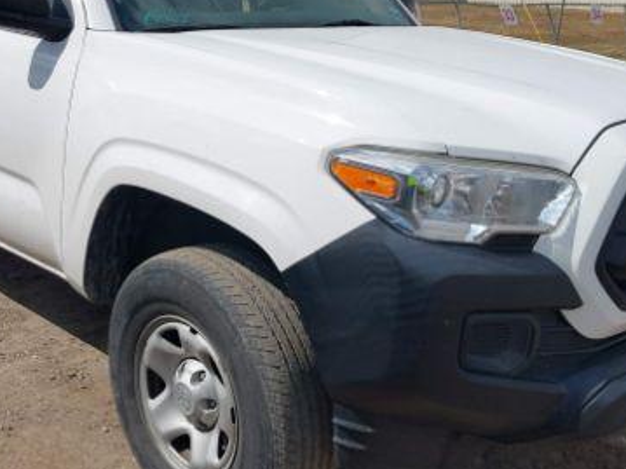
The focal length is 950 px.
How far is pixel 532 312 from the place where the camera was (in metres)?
2.29

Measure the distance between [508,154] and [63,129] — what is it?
1.50 meters

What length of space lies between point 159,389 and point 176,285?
1.63ft

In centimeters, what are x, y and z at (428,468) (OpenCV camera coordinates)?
(29, 59, 246)

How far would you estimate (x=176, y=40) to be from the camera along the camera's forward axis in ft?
9.65

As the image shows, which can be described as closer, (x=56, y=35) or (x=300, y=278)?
(x=300, y=278)

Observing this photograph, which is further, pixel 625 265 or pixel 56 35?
pixel 56 35

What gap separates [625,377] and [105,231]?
1.62 m

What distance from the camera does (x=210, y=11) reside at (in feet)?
11.0

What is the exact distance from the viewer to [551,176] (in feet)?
7.67

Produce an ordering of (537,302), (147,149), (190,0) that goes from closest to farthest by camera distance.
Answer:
1. (537,302)
2. (147,149)
3. (190,0)

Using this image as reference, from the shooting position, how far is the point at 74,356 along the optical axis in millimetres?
3920

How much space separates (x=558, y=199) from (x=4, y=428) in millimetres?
2089

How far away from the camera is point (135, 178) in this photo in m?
2.78

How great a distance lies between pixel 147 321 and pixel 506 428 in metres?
1.11

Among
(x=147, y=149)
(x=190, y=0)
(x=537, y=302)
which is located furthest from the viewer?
(x=190, y=0)

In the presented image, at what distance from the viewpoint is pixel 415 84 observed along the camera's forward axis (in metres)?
2.63

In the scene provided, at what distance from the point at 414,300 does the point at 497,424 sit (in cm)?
39

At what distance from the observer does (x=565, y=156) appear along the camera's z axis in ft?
7.81

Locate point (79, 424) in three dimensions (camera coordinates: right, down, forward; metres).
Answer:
(-0.84, 0.69, 3.38)

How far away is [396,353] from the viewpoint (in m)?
2.21

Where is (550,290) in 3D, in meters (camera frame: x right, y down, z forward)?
(0.55, 0.13, 2.28)

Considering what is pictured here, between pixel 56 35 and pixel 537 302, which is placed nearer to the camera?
pixel 537 302
